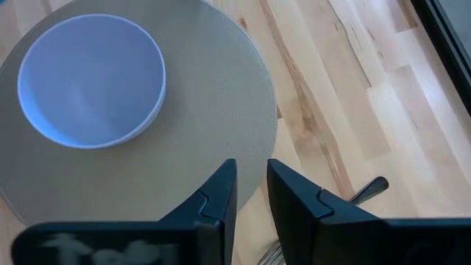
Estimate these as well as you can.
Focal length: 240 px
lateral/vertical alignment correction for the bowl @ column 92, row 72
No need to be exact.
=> Adjust 193 mm to the left and 18 mm up.
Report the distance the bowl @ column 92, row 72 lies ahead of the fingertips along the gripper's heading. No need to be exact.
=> Looks like 216 mm.
